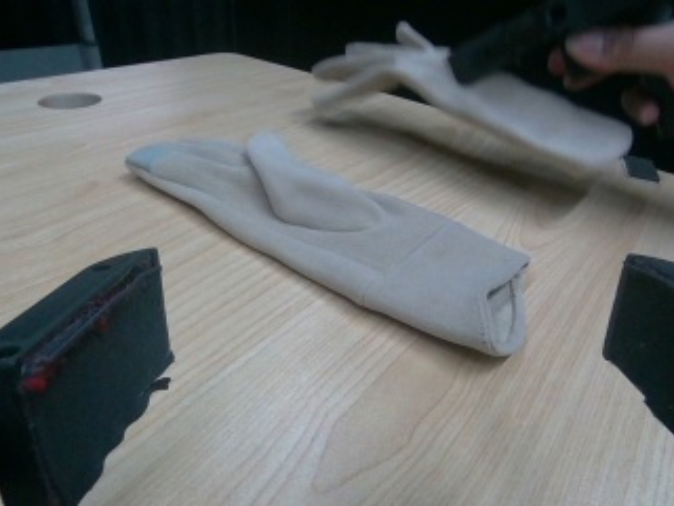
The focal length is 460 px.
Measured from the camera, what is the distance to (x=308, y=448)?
0.471 ft

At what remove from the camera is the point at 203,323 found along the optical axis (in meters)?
0.186

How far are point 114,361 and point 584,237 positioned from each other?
266 millimetres

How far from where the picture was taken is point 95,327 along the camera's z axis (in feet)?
0.222

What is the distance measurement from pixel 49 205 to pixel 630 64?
0.333m

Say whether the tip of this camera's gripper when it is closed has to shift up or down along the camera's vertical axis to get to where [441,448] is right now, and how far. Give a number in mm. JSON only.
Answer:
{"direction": "down", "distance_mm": 55}

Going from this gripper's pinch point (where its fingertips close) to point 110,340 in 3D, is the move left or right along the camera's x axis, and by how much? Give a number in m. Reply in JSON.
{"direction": "left", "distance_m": 0.046}

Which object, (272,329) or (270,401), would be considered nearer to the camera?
(270,401)

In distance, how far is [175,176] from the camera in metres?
0.269

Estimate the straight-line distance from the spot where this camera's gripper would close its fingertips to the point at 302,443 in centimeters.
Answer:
6.5

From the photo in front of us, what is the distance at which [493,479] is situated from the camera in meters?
0.139

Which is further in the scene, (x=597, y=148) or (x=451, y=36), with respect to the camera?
(x=451, y=36)

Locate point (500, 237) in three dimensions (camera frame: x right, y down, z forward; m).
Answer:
(0.094, -0.009, 0.260)

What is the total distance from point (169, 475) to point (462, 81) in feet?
0.920

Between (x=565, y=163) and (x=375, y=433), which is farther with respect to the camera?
(x=565, y=163)

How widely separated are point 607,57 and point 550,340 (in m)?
0.170

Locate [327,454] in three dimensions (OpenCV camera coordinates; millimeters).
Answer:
(-3, 63, 142)

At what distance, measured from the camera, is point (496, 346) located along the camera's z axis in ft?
0.582

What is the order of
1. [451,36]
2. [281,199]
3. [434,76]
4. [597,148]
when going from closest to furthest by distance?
[281,199] < [597,148] < [434,76] < [451,36]

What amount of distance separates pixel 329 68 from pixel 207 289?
25.4 cm

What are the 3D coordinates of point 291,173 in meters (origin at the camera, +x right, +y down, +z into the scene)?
(-0.025, -0.044, 0.257)

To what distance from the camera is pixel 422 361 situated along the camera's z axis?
17.8 cm

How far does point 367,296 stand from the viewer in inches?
8.00

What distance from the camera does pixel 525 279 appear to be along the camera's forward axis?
0.227m

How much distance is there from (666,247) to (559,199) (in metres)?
0.069

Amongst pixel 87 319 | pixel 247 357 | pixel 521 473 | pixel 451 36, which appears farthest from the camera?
pixel 451 36

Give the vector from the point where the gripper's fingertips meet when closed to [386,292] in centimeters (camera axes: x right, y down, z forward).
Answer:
(1.1, 1.0, 9.3)
